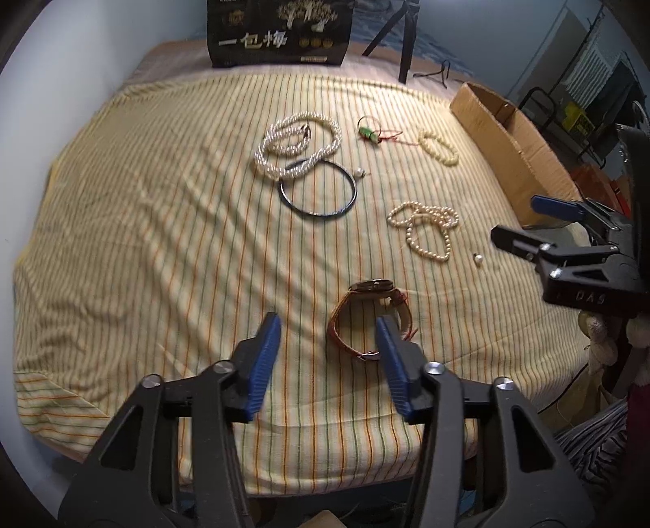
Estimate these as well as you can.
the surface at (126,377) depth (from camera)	12.4cm
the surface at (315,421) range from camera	14.1cm
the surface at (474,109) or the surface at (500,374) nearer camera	the surface at (500,374)
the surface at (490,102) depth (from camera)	32.9cm
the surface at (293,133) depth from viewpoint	24.5cm
